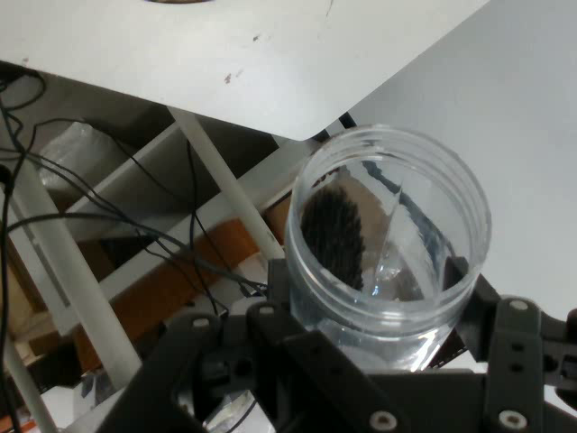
| z offset pixel (279, 188) from pixel (250, 29) (centimeters) | 79 |
| farther item, pixel (64, 142) vs pixel (261, 43) | pixel (64, 142) |
| shallower of pixel (151, 89) and pixel (31, 144) | pixel (151, 89) |
| pixel (261, 43) distance from pixel (250, 29) (centimeters) | 3 |
